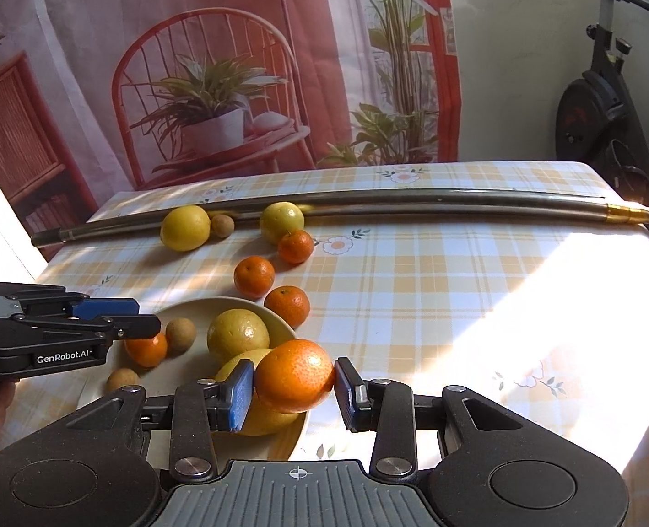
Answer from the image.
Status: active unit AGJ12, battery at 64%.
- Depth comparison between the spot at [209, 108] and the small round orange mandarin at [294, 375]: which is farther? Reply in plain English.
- Looks like the spot at [209, 108].
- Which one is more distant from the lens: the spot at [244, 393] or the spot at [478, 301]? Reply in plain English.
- The spot at [478, 301] sits farther back.
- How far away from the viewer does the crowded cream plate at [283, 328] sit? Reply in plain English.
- 24.6cm, roughly.
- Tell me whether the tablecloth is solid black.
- No, the tablecloth is a pale check with a floral pattern.
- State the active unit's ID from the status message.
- The active unit's ID is AGJ12.
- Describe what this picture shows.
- A black gripper holds an orange over a plate of fruit on a sunlit checked tablecloth, with more fruit and a long metal tube nearby and another gripper at the left.
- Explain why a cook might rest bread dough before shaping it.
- Resting relaxes the gluten, which makes the dough easier to stretch and shape.
